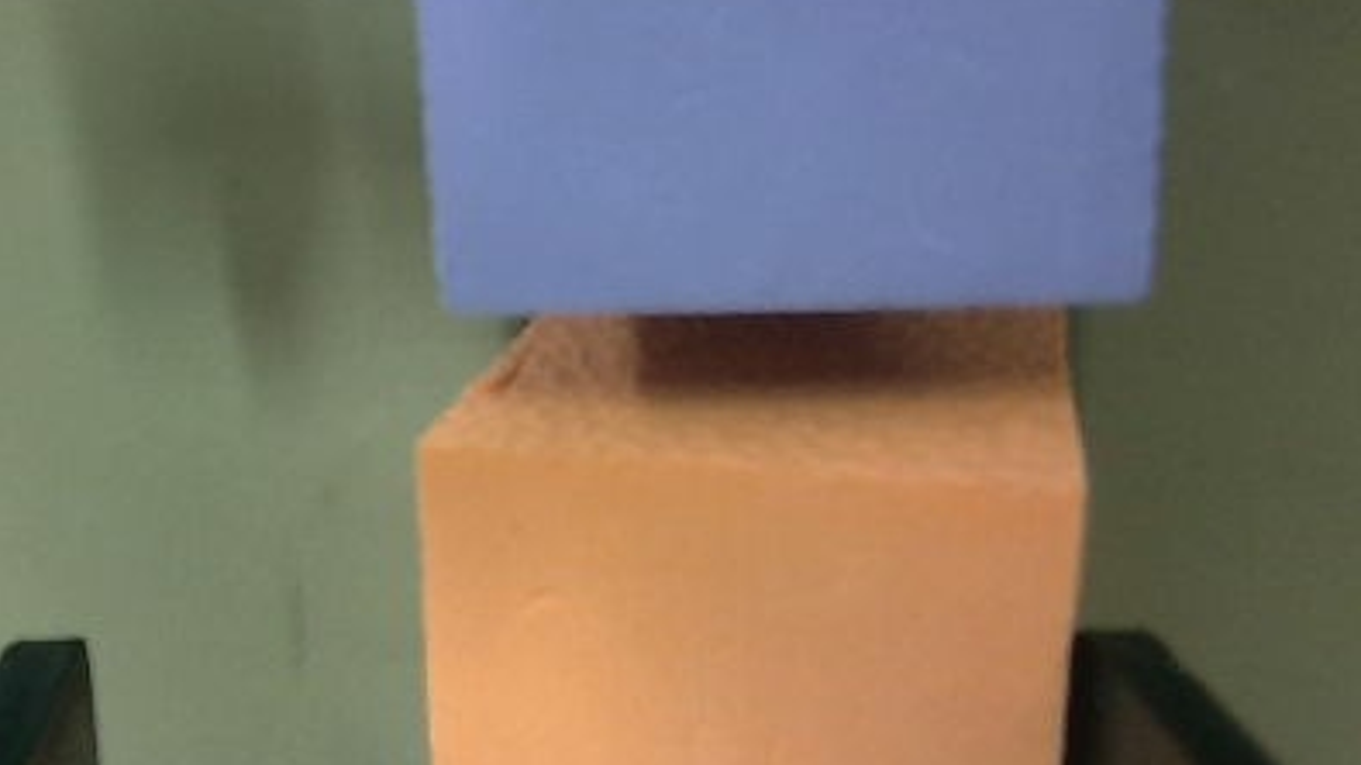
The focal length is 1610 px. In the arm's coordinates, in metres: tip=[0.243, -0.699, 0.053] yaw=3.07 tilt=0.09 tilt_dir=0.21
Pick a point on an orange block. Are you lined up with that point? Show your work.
Orange block: at (752, 559)
Where the gripper would land: (578, 667)
Offset right in the picture: about 0.016 m
Offset up in the picture: about 0.016 m
Picture right, in the arm's axes = (cos(yaw), sin(yaw)) = (cos(3.07), sin(3.07)) = (-0.997, 0.072)
Picture up, in the arm's axes = (-sin(yaw), cos(yaw)) = (-0.072, -0.997)
Move = offset right * picture right + offset up * picture up = 0.016 * (-0.997, 0.072) + 0.016 * (-0.072, -0.997) = (-0.017, -0.015) m
Target = tip + move = (0.243, -0.699) + (-0.017, -0.015) = (0.226, -0.714) m
Length of the move = sqrt((-0.017)^2 + (-0.015)^2) = 0.023 m
Lined up (within 0.02 m)? 0.023 >= 0.02, so no
